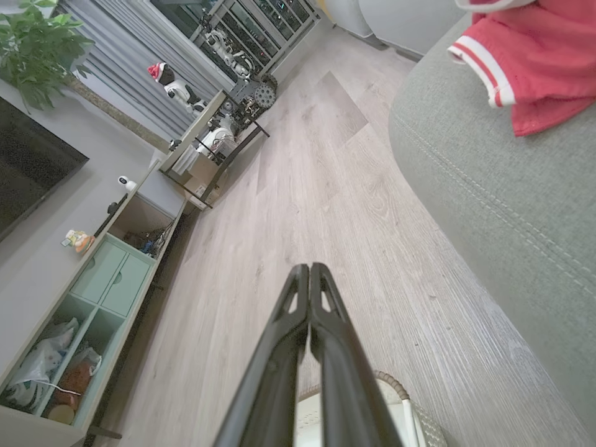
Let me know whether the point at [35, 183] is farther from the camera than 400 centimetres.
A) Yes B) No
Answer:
B) No
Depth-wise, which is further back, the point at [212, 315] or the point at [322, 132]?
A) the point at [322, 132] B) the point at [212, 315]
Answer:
A) the point at [322, 132]
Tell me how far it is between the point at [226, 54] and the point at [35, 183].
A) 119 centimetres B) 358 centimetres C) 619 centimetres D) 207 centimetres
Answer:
D) 207 centimetres
